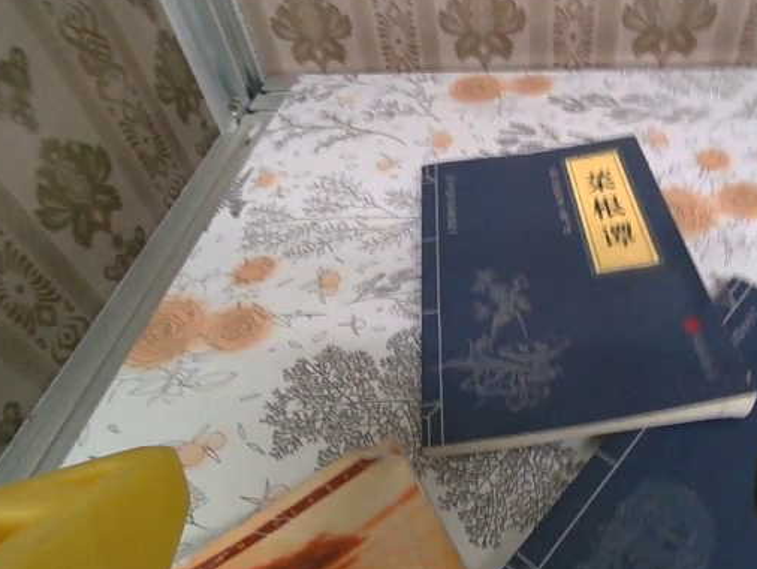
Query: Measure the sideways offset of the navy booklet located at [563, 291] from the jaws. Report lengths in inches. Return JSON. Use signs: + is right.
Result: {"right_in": 1.8}
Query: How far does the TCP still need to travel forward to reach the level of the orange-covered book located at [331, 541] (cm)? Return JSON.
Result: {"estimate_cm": 6.2}
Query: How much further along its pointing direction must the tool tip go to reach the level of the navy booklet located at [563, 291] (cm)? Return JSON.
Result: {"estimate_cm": 17.1}
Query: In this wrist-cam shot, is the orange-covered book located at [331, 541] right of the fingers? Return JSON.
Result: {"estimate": false}
